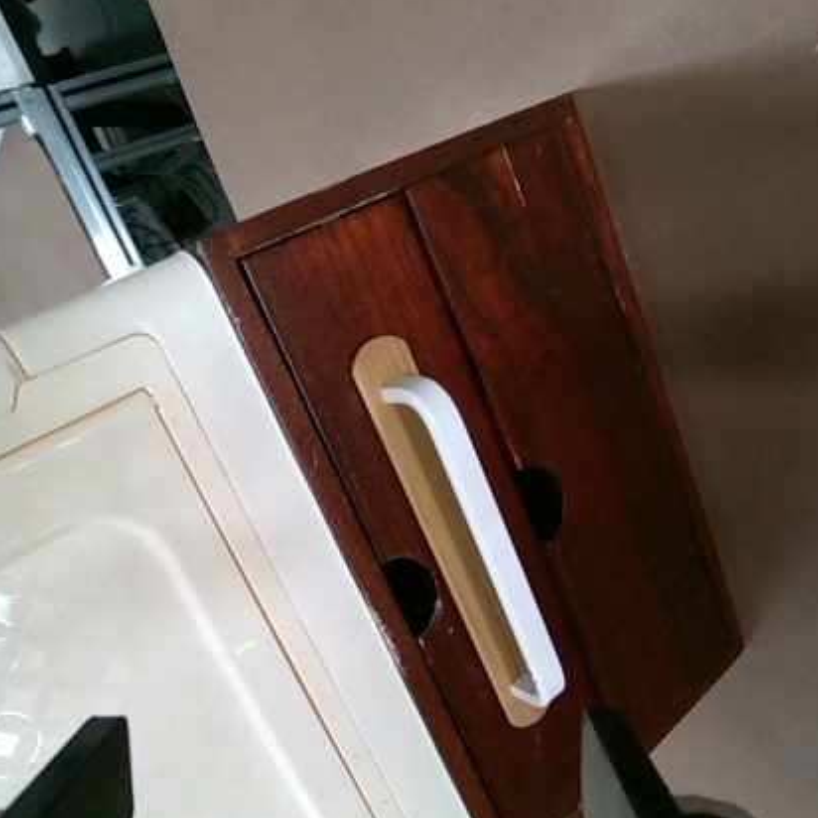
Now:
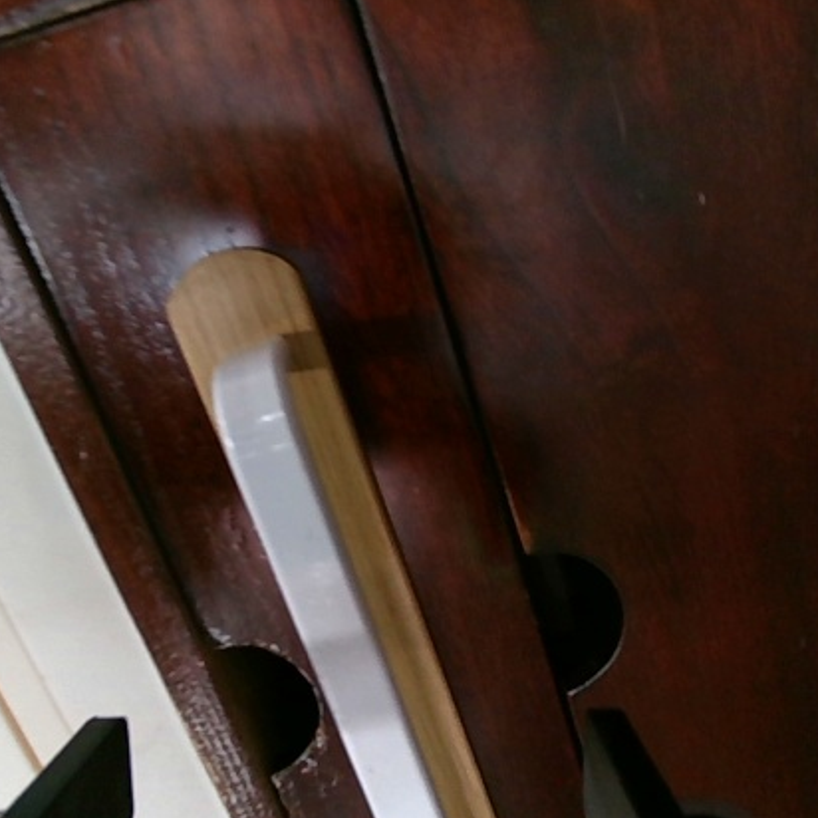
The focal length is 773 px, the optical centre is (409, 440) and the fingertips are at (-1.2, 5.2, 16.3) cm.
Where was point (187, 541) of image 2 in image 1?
[366, 500]
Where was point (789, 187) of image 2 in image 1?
[583, 283]
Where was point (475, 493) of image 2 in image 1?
[493, 443]
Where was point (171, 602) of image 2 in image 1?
[361, 539]
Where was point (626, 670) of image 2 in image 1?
[569, 524]
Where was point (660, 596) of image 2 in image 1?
[575, 482]
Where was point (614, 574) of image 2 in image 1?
[556, 474]
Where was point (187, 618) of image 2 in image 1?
[369, 547]
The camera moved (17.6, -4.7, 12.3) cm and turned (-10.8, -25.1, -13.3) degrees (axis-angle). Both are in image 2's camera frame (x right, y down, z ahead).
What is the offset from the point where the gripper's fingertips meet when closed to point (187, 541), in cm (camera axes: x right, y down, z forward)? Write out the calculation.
Match in image 1: (366, 500)
Lens distortion: small
Without the rotation = (366, 500) rotated by (10.8, 25.1, 13.3) degrees = (722, 381)
Parallax in x = 722 − 187 = 535 px
Pixels from centre = 722 − 409 = 313 px
Depth = (focal length × move right − pixels from centre × move ahead) ÷ parallax = (773 × 17.6 − 313 × 12.3) ÷ 535 = (13604.8 − 3849.9) ÷ 535 = 9754.9 ÷ 535 = 18.2 cm
Right of the camera = (x − centre x) × depth ÷ focal length = (187 − 409) × 18.2 ÷ 773 = -5.2 cm
Down from the camera = (y − centre y) × depth ÷ focal length = (541 − 440) × 18.2 ÷ 773 = 2.4 cm
From the fingertips = (right, down, depth) − fingertips = (-5.2, 2.4, 18.2) − (-1.2, 5.2, 16.3) = (-4.0, -2.8, 1.9) cm
Between the fingers? no
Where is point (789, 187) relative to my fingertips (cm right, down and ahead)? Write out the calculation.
Match in image 1: (583, 283)
Lens distortion: small
Without the rotation = (583, 283) rotated by (10.8, 25.1, 13.3) degrees = (1101, 168)
Parallax in x = 1101 − 789 = 312 px
Pixels from centre = 1101 − 409 = 692 px
Depth = (focal length × move right − pixels from centre × move ahead) ÷ parallax = (773 × 17.6 − 692 × 12.3) ÷ 312 = (13604.8 − 8511.6) ÷ 312 = 5093.2 ÷ 312 = 16.3 cm
Right of the camera = (x − centre x) × depth ÷ focal length = (789 − 409) × 16.3 ÷ 773 = 8.0 cm
Down from the camera = (y − centre y) × depth ÷ focal length = (187 − 440) × 16.3 ÷ 773 = -5.3 cm
From the fingertips = (right, down, depth) − fingertips = (8.0, -5.3, 16.3) − (-1.2, 5.2, 16.3) = (9.2, -10.5, 0.0) cm
Between the fingers? no
